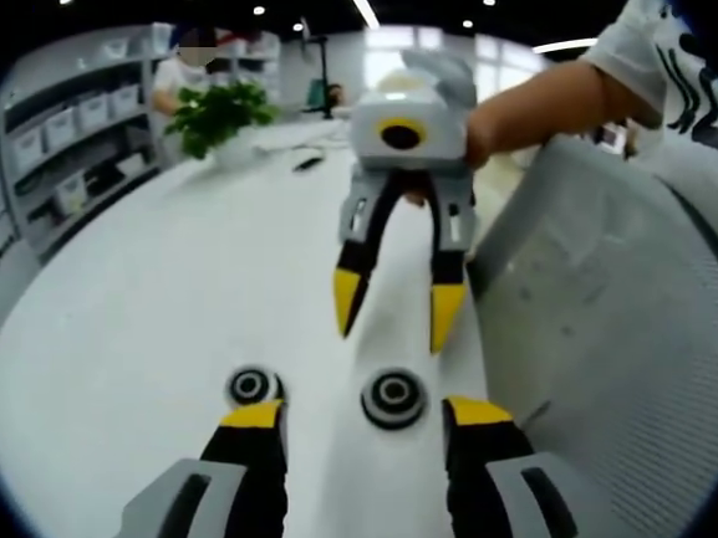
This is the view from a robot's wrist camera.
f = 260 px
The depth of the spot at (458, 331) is 22.0 cm.
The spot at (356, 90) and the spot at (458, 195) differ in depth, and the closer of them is the spot at (458, 195).
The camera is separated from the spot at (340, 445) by 14.7 cm.
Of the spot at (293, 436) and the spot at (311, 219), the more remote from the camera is the spot at (311, 219).
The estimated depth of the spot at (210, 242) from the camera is 36.5 cm.
